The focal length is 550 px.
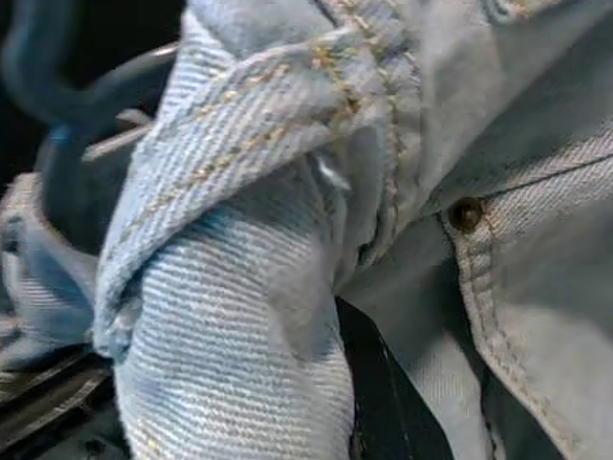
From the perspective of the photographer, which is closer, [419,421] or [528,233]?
[419,421]

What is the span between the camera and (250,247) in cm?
6.4

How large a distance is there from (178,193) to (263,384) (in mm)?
24

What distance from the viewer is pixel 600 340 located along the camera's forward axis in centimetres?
11.9

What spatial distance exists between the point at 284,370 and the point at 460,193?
0.180 ft

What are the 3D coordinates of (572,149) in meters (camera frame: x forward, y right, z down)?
(0.101, 0.047, -0.014)

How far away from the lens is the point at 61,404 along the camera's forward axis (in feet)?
0.38

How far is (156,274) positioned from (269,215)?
0.048ft

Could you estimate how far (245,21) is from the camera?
0.213 feet

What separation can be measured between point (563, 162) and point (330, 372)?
0.203 feet

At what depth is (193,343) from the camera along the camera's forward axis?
0.06 meters

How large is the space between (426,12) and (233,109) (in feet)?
0.10

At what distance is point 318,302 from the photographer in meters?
0.07

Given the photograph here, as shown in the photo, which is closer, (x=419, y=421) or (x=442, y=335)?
(x=419, y=421)

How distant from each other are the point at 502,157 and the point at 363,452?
61 millimetres

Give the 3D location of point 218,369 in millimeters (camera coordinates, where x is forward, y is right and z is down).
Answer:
(63, -10, 16)

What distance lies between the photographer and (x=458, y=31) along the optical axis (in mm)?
79

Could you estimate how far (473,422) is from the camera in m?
0.11

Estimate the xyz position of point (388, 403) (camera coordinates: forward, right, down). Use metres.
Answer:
(0.069, 0.010, 0.021)

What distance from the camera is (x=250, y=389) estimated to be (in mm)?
63

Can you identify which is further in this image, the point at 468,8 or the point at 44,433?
the point at 44,433
